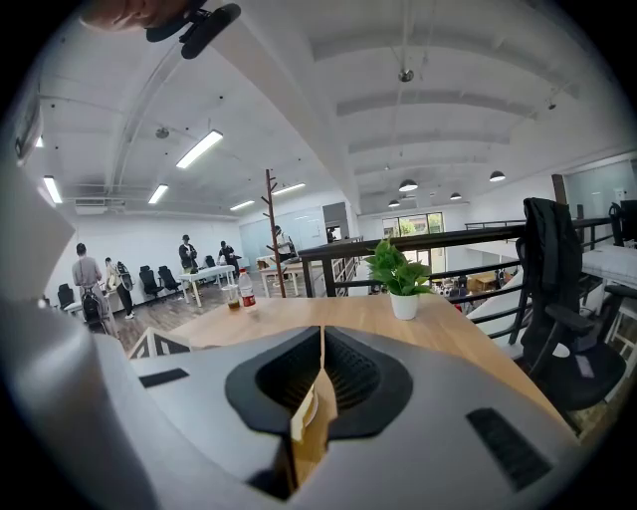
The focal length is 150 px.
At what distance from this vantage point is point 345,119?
8.870 ft

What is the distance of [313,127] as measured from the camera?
1312 mm

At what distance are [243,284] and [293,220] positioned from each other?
18.339 feet

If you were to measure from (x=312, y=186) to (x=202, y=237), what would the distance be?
4908 mm

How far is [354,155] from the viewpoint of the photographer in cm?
426.3

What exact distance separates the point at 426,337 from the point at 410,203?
7.922 m

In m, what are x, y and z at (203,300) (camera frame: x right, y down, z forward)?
(-3.147, 1.254, 3.308)

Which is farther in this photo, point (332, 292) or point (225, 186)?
point (225, 186)

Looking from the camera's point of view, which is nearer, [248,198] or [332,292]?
[332,292]

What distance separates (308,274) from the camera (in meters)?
0.981

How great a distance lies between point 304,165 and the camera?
470.7 cm

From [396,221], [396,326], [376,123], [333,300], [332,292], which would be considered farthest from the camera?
[396,221]

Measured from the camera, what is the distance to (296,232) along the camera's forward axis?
19.910ft

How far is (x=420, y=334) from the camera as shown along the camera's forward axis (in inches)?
14.49

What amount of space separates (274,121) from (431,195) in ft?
23.019

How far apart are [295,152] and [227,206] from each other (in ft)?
12.943

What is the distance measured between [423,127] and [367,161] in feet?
7.034

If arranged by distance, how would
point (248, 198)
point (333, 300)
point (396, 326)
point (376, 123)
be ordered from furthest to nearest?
point (248, 198)
point (376, 123)
point (333, 300)
point (396, 326)

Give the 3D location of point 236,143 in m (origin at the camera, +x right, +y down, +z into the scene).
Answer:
(-2.081, -2.665, 2.902)

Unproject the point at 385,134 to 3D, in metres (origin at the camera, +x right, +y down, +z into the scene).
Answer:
(1.747, -3.238, 3.313)

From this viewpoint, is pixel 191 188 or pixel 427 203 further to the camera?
pixel 427 203

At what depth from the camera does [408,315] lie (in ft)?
1.476

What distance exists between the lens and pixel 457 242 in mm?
668
